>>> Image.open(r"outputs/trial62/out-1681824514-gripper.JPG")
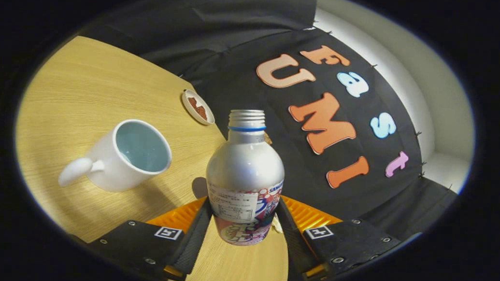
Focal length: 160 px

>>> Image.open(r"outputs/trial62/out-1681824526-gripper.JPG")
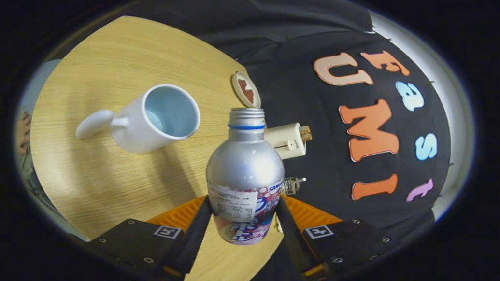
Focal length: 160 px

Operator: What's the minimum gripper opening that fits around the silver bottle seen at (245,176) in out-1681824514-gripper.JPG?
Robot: 6cm
